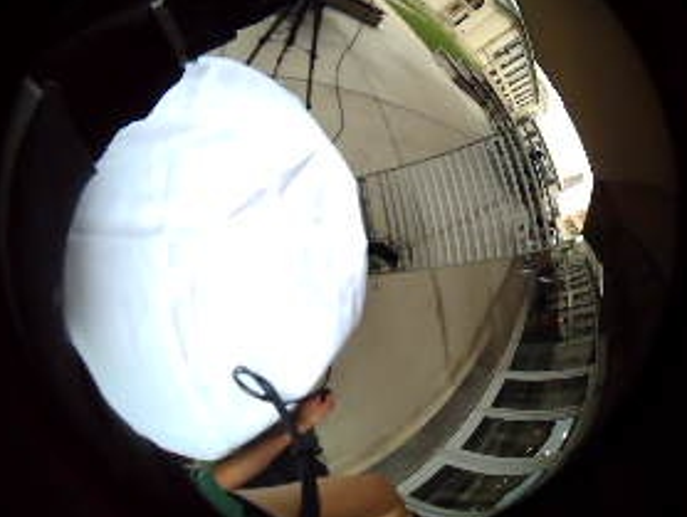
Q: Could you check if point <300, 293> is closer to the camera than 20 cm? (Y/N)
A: N
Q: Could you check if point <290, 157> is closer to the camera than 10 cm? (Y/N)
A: N
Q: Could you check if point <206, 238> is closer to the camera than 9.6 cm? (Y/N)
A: N
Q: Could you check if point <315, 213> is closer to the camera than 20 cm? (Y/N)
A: N
